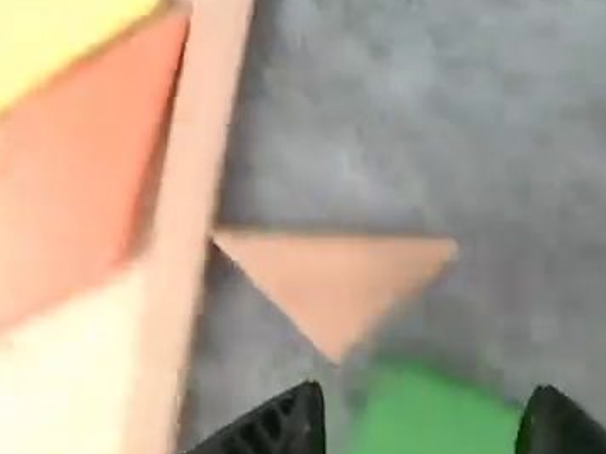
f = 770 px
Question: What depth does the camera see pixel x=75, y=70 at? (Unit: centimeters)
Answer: Approximately 15 centimeters.

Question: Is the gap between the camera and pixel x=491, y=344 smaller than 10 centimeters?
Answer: No.

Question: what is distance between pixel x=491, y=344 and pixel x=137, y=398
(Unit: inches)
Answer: Approximately 3 inches.

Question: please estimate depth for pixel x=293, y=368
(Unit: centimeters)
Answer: Approximately 16 centimeters.

